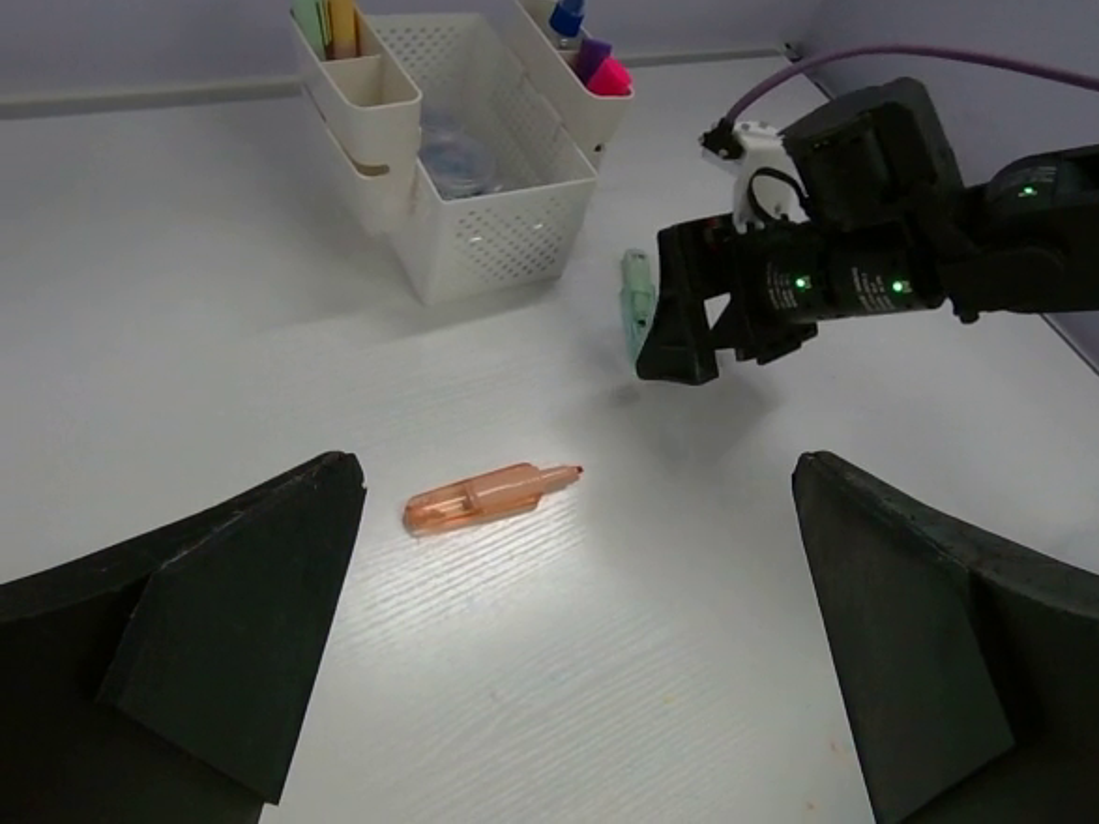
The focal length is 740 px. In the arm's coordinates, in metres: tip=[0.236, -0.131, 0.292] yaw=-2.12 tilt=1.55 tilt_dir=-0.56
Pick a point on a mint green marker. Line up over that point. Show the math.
Mint green marker: pixel (309, 14)
Spot straight below the gripper: (435, 749)
Error right in the picture ≈ -0.144 m
Error up in the picture ≈ 0.382 m
Picture right, in the arm's axes = (cos(yaw), sin(yaw)) = (cos(-2.12), sin(-2.12)) = (-0.522, -0.853)
Picture up, in the arm's axes = (-sin(yaw), cos(yaw)) = (0.853, -0.522)
Move = error right × picture right + error up × picture up = -0.144 × (-0.522, -0.853) + 0.382 × (0.853, -0.522) = (0.401, -0.077) m
Goal = tip + move = (0.236, -0.131) + (0.401, -0.077) = (0.637, -0.208) m
Distance to move = √(0.401² + (-0.077)²) = 0.408 m
Already lined up (within 0.02 m)? 0.408 ≥ 0.02, so no
